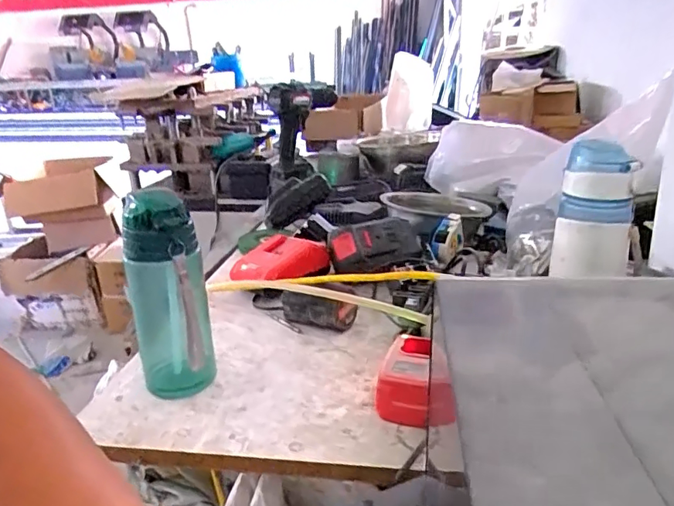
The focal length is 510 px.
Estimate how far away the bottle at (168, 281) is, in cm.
48.1
